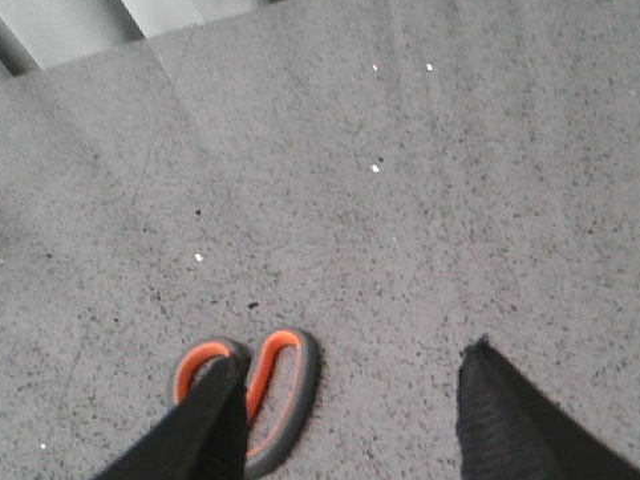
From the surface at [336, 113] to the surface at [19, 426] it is 0.269 metres.
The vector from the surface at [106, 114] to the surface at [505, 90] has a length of 0.340 metres.
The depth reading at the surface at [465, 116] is 0.401 metres.
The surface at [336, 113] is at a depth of 0.453 metres.
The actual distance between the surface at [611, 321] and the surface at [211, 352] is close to 0.191 metres.
